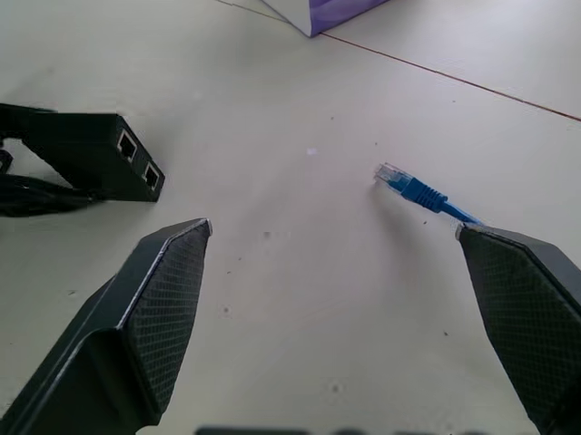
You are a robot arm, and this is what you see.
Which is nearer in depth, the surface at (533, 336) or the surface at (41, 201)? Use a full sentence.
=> Between the surface at (533, 336) and the surface at (41, 201), the one that comes first in depth is the surface at (533, 336).
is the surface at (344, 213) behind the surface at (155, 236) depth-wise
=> yes
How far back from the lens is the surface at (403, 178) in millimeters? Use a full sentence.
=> The distance between the lens and the surface at (403, 178) is 170 millimeters.
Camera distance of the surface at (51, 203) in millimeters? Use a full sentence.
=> The surface at (51, 203) is at a depth of 196 millimeters.
